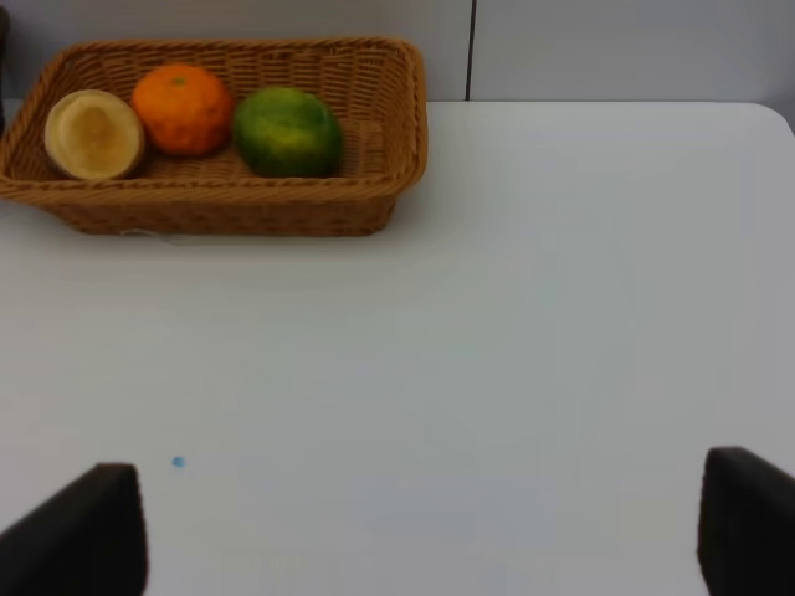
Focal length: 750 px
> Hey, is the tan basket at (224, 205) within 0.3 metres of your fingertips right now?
No.
